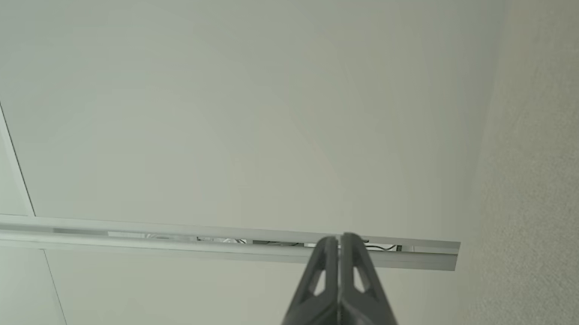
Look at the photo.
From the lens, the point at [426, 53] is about 64.1 cm away.
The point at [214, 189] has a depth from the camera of 76.5 cm.
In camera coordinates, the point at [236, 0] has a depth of 66.9 cm.
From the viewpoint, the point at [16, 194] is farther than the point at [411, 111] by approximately 14.2 cm.
